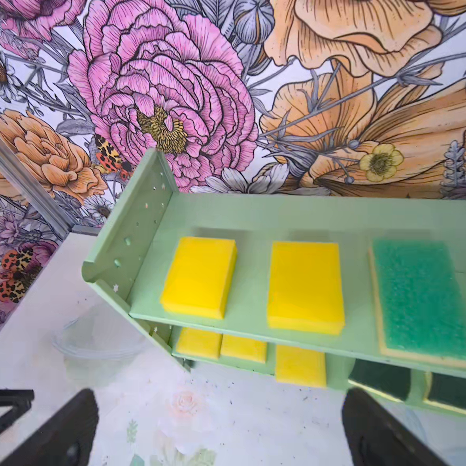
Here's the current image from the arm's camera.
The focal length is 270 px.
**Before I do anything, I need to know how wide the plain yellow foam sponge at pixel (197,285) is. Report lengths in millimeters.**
73 mm

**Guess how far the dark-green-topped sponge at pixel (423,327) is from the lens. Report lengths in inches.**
9.1 in

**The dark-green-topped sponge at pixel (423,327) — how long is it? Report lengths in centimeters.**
11.3 cm

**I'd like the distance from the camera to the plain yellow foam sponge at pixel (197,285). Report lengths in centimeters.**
29.2 cm

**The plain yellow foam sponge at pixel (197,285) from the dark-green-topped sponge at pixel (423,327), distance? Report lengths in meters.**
0.213 m

